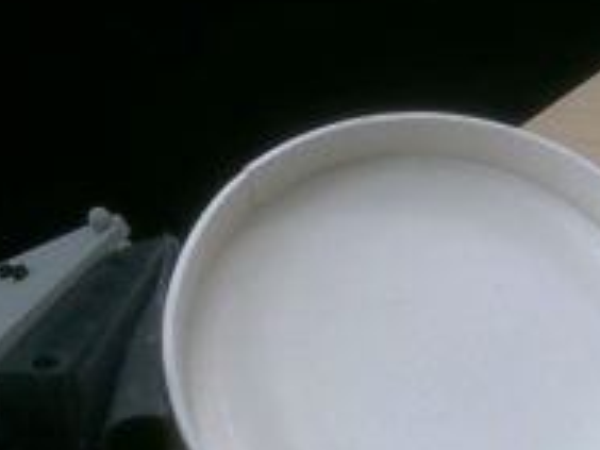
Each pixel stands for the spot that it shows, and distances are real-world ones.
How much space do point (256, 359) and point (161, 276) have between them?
0.020m

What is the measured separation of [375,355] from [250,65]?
2.291 ft

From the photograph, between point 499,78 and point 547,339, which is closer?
point 547,339

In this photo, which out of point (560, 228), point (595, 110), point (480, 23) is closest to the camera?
point (560, 228)

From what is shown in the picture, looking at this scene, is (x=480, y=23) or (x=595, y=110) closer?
(x=595, y=110)

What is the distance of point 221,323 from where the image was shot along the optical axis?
0.079 meters

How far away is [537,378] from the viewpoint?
76 millimetres

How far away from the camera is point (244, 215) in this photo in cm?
8.6

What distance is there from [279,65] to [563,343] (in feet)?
2.319

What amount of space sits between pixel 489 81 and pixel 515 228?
0.806 m

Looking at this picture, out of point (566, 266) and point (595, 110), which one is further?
point (595, 110)

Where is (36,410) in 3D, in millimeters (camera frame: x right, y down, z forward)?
(-24, 17, 66)

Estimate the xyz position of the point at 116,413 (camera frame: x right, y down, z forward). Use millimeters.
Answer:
(-18, 19, 70)

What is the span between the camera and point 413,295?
0.082 meters

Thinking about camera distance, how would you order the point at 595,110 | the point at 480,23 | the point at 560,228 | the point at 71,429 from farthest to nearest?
the point at 480,23, the point at 595,110, the point at 560,228, the point at 71,429

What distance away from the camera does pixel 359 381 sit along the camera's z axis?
76 millimetres

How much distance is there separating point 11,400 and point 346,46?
74.6 cm

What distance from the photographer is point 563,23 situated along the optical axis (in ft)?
2.850

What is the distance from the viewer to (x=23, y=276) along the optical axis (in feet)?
0.637

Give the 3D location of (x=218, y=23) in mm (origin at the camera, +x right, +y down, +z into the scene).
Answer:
(-83, -209, 729)

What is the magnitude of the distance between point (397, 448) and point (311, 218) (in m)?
0.030

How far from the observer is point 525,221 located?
0.087 m

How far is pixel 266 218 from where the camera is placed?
0.087 meters
